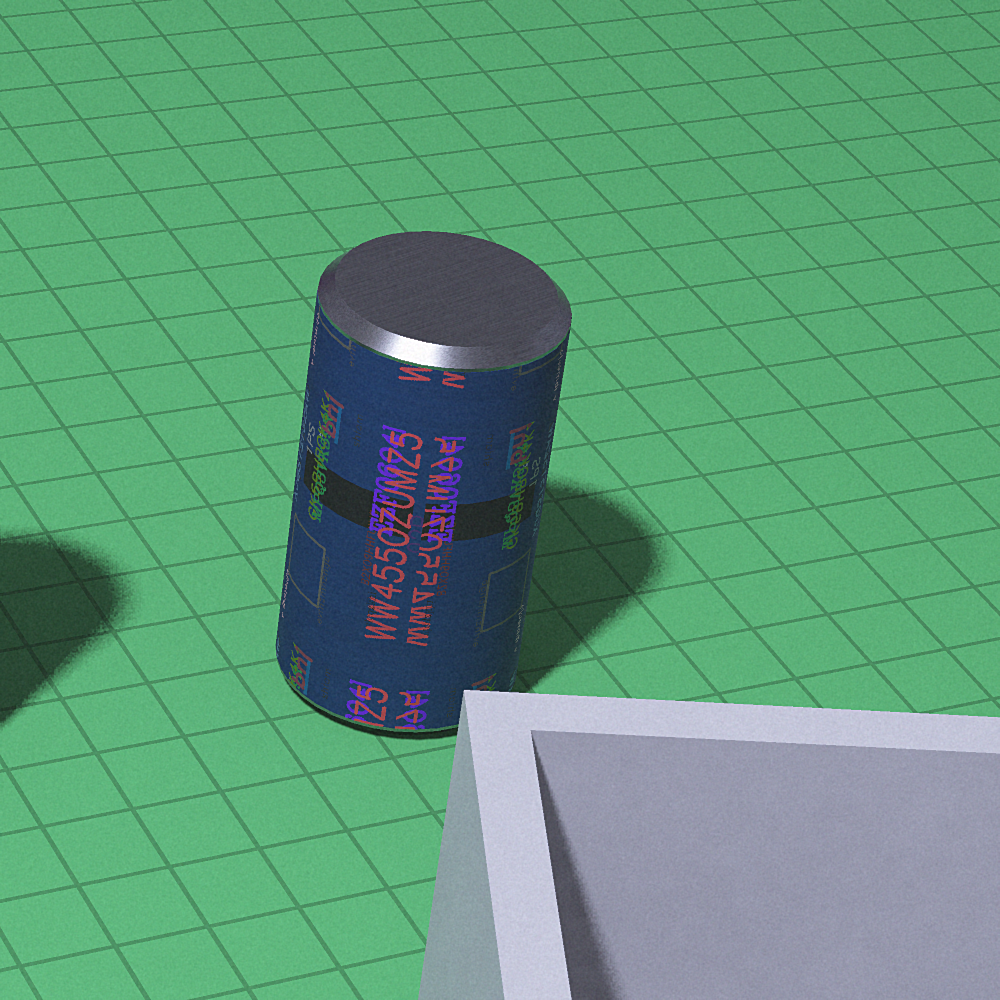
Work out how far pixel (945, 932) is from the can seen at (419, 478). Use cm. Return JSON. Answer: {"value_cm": 24.3}
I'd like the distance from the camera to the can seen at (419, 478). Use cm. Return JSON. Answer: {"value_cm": 107.0}
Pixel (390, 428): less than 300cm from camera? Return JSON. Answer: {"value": true}
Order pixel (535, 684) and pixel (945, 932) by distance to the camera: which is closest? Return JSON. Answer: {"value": "pixel (945, 932)"}
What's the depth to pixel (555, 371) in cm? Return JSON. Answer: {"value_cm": 107.4}
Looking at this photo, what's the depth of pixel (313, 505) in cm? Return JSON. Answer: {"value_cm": 109.3}
